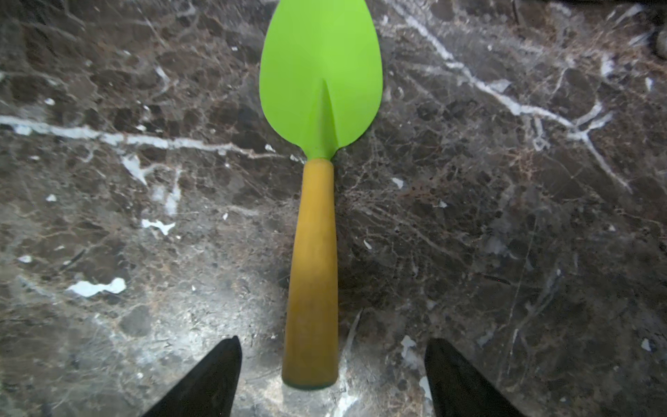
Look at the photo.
How much must you move, and which ways, to put your fingers on the green trowel @ (320, 80)? Roughly is fine. Write numbers in words.
one centimetre to the left / nine centimetres up / nine centimetres forward
